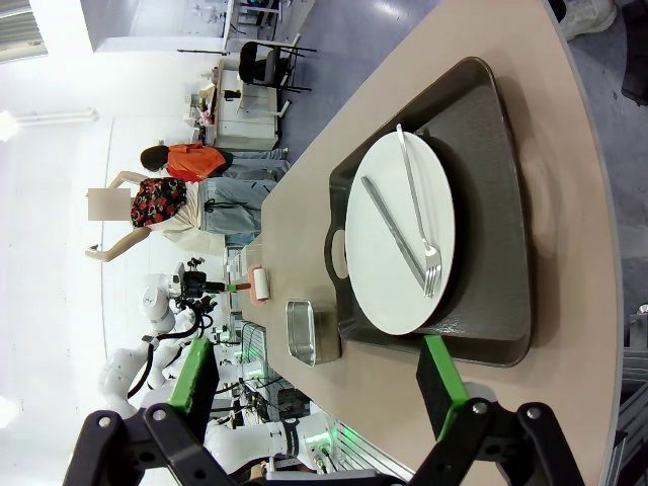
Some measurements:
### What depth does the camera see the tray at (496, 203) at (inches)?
Close to 12.7 in.

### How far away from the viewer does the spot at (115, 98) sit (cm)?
Close to 415.2 cm.

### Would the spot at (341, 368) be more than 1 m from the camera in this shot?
No

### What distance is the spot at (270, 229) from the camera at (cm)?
That's 119.3 cm.

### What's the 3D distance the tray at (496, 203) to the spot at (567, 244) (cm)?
It's about 8.8 cm.

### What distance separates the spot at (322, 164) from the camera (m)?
Roughly 0.753 m.

